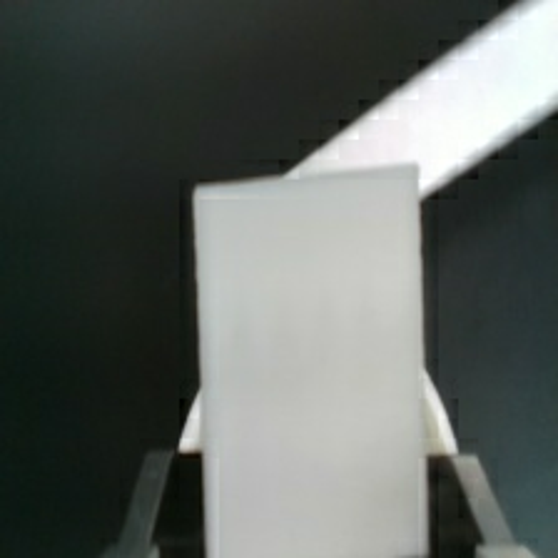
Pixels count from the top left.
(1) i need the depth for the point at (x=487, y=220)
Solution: approx. 15.3 centimeters
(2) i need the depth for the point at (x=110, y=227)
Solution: approx. 15.5 centimeters
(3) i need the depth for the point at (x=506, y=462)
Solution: approx. 15.8 centimeters
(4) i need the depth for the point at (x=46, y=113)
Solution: approx. 15.3 centimeters
